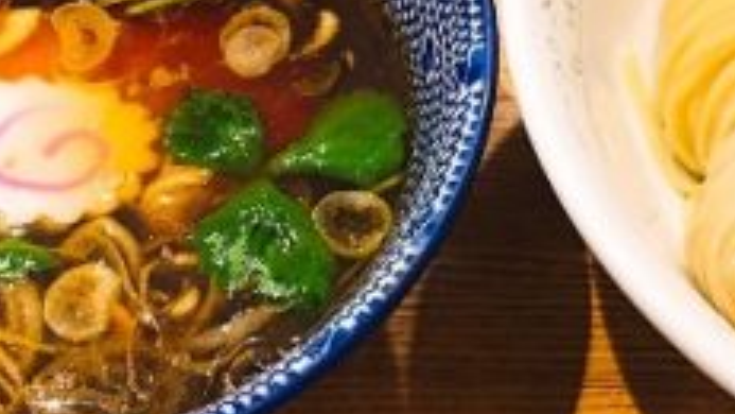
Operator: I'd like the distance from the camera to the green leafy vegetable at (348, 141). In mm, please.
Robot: About 438 mm
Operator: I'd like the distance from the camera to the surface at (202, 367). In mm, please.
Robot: About 417 mm
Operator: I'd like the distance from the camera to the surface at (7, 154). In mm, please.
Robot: About 454 mm
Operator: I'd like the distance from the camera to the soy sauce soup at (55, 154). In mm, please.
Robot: About 454 mm
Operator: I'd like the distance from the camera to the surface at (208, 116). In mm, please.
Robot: About 450 mm
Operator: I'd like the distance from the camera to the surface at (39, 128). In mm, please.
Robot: About 459 mm
